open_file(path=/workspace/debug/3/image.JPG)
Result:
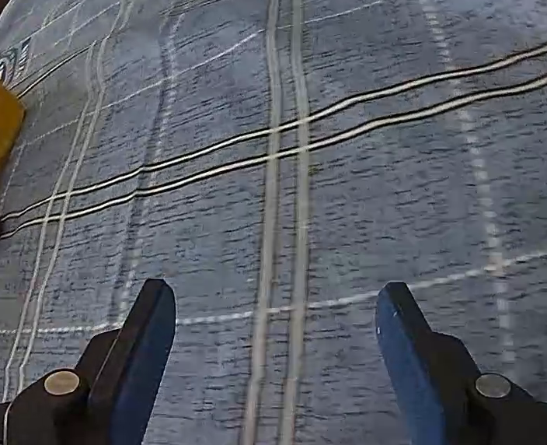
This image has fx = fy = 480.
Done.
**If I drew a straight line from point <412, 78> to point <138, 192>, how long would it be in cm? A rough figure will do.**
The segment joining point <412, 78> and point <138, 192> has a length of 15 centimeters.

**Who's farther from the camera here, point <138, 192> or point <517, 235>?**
In terms of distance to the camera, between point <138, 192> and point <517, 235> the larger belongs to point <138, 192>.

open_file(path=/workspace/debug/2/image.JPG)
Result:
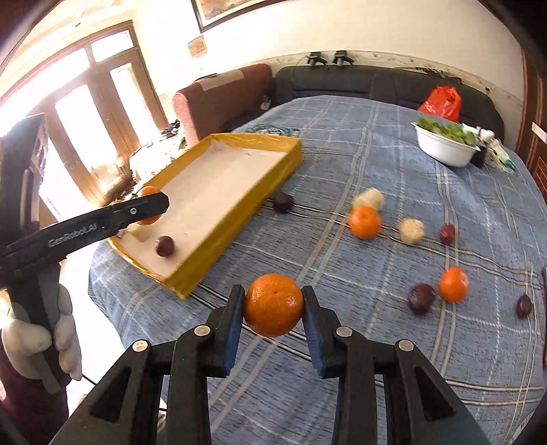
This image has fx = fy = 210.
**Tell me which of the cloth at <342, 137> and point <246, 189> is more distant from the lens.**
Ranking the cloth at <342, 137> and point <246, 189> by depth, the farther comes out as the cloth at <342, 137>.

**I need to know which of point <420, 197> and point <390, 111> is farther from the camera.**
Between point <390, 111> and point <420, 197>, the one that lies farther from the camera is point <390, 111>.

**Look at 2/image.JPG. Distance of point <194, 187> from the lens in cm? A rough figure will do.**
From where the picture was taken, point <194, 187> is about 36 centimeters away.

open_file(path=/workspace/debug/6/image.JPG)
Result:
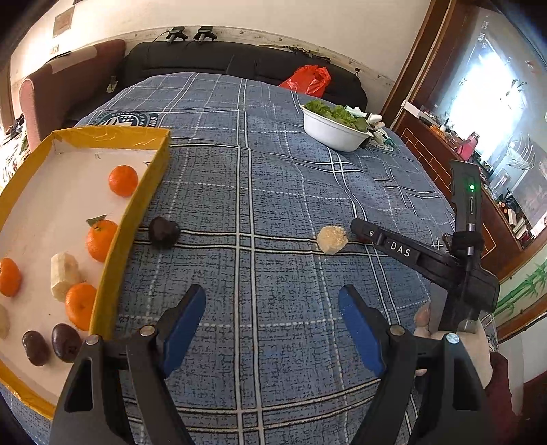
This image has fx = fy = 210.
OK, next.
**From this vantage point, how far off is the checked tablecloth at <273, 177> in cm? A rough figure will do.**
The distance between the lens and the checked tablecloth at <273, 177> is 27 centimeters.

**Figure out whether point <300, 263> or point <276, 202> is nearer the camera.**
Of point <276, 202> and point <300, 263>, the camera is closer to point <300, 263>.

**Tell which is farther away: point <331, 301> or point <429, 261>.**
Between point <429, 261> and point <331, 301>, the one that lies farther from the camera is point <331, 301>.

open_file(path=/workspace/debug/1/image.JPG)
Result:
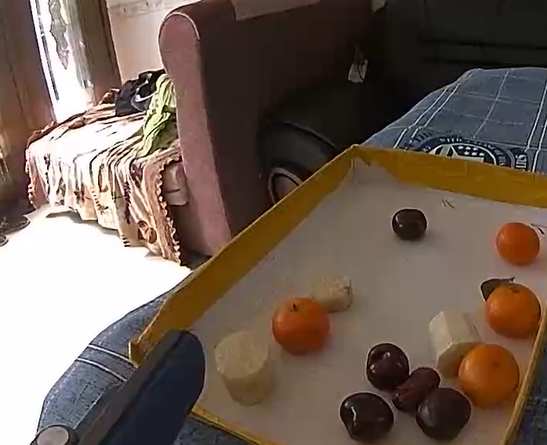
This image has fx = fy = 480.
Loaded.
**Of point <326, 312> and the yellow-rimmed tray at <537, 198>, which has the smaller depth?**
Checking point <326, 312> against the yellow-rimmed tray at <537, 198>, the one with less depth is point <326, 312>.

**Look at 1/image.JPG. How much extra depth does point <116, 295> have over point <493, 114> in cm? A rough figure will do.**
The extra depth of point <116, 295> over point <493, 114> is 117 centimeters.

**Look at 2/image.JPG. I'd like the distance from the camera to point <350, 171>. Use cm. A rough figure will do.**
The camera is separated from point <350, 171> by 31 centimeters.

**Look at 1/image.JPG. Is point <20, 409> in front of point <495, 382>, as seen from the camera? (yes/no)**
No

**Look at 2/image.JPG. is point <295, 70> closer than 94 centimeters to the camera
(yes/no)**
No

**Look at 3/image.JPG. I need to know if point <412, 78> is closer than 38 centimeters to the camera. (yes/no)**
Yes

